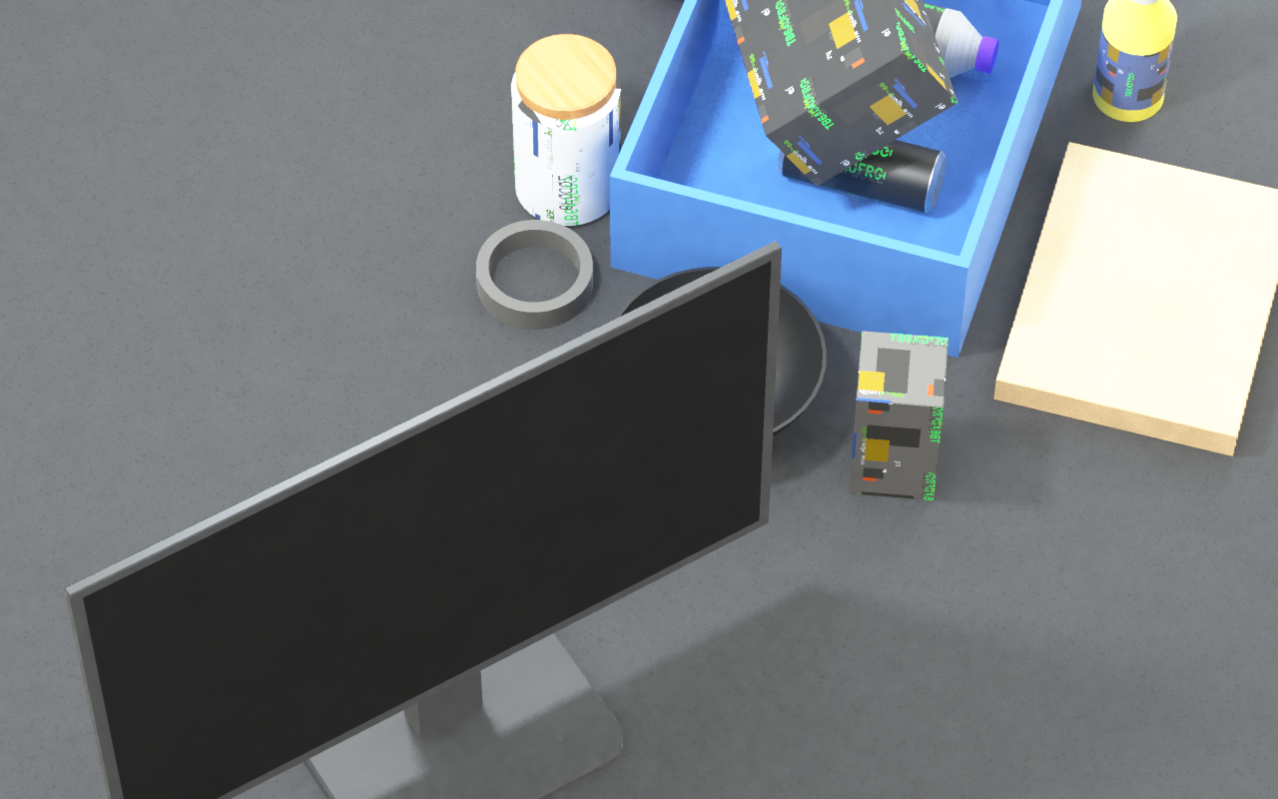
Input: Report the depth value at the box at column 899, row 414. (Unit: metres)
Output: Depth: 3.12 m.
Input: Guess how far the monitor at column 441, row 572 is from the lens. (Unit: metres)
Output: About 2.88 m.
Input: So how far away from us is the point at column 913, row 328 in this picture? (Unit: metres)
Output: 3.28 m, roughly.
Input: Estimate the camera's range to the jar at column 565, row 128. (Unit: metres)
Output: The jar at column 565, row 128 sits about 3.26 m away.
Input: How far does the camera sit from the point at column 464, row 735? (Unit: metres)
Output: Close to 3.07 m.
